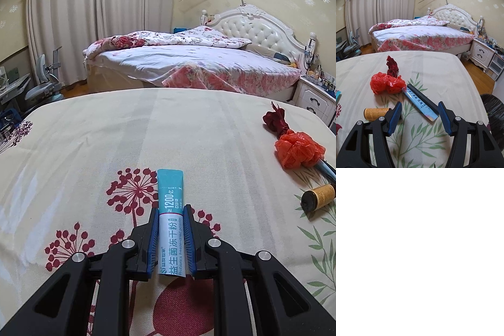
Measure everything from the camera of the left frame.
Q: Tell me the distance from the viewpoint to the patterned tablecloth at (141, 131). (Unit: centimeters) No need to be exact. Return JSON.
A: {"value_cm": 21}
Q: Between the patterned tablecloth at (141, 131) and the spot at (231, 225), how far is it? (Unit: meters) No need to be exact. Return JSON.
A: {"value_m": 0.16}
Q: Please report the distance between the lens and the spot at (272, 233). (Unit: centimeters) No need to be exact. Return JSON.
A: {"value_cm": 12}
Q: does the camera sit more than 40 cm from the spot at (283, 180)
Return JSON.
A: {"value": false}
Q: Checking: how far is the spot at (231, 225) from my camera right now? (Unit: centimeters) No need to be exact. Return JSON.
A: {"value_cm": 13}
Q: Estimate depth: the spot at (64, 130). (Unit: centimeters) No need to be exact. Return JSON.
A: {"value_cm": 22}
